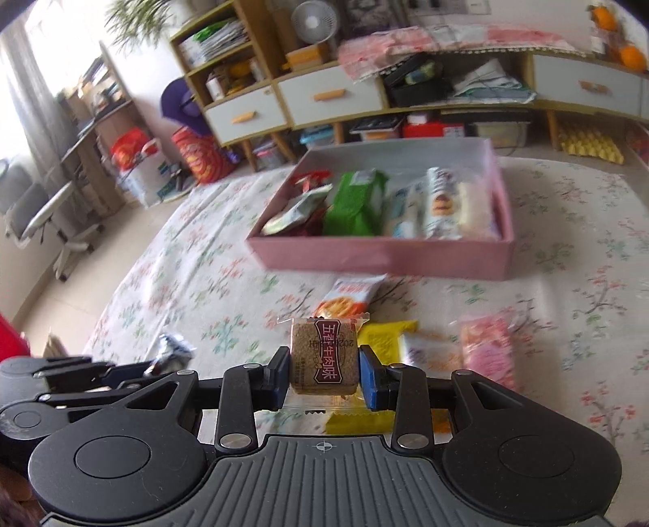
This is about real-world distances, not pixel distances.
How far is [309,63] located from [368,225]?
0.921m

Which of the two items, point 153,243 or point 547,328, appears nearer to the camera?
point 547,328

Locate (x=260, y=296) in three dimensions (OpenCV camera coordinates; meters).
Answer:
(-0.066, 0.017, 0.303)

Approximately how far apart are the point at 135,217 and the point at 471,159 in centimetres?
198.4

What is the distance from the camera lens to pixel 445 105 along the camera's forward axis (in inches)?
32.27

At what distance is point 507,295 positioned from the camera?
0.217 m

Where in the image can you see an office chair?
(45, 215)

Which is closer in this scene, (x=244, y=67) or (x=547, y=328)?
(x=547, y=328)

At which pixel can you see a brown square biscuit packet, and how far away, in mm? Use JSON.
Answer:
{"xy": [325, 355], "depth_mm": 124}

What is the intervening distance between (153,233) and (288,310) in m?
1.429

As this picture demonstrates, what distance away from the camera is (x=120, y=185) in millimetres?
1701

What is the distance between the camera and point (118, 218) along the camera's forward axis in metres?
1.839

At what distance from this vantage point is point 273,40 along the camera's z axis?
892mm

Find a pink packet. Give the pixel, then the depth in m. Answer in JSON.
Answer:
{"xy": [488, 349], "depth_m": 0.171}

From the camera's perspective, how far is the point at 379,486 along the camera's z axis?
0.145ft

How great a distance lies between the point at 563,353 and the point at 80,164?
2.799 meters

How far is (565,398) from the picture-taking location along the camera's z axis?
0.481ft

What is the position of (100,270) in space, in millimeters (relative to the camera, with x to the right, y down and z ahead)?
(-1269, -49, 1371)

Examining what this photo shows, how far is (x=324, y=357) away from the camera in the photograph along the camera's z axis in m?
0.123

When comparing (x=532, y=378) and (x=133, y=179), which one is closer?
(x=532, y=378)
